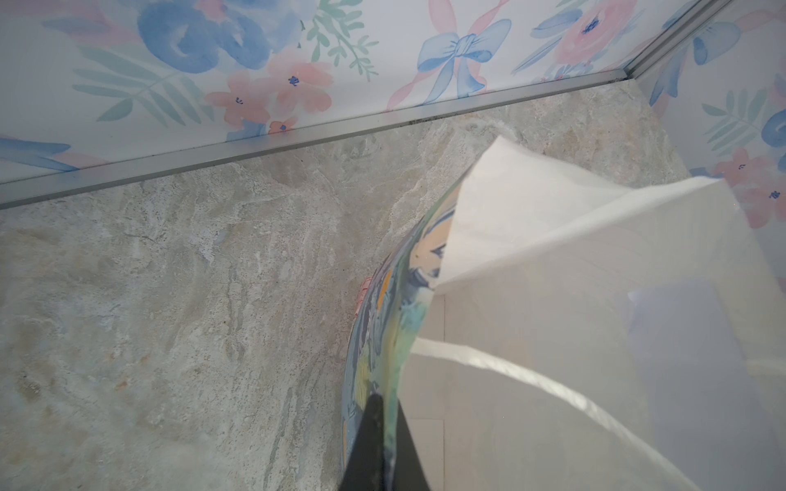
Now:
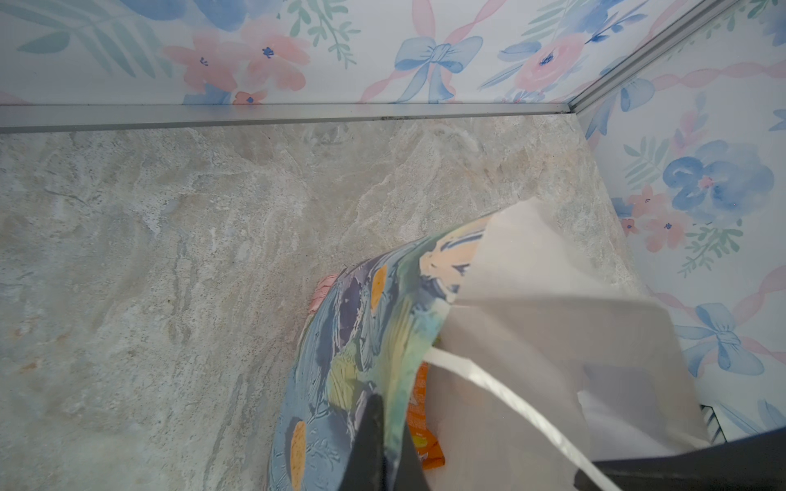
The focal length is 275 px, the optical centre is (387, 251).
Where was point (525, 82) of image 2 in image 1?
[566, 55]
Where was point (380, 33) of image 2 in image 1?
[398, 39]
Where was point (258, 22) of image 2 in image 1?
[281, 55]
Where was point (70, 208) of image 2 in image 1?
[143, 247]
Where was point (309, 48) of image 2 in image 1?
[331, 69]
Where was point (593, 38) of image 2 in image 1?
out of view
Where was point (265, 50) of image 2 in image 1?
[291, 80]
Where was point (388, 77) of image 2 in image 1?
[412, 81]
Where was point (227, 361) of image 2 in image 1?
[277, 376]
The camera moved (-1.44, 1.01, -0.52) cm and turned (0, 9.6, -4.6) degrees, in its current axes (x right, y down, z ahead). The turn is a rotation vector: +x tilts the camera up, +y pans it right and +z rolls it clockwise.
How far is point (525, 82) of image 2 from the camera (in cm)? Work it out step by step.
Match in image 1: (566, 55)
Lens distortion: small, but non-square pixels can throw off triangulation
Estimated depth ≈ 55.5 cm
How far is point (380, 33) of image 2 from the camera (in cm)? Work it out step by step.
Match in image 1: (398, 39)
Lens distortion: small, but non-square pixels can throw off triangulation
Estimated depth ≈ 34.0 cm
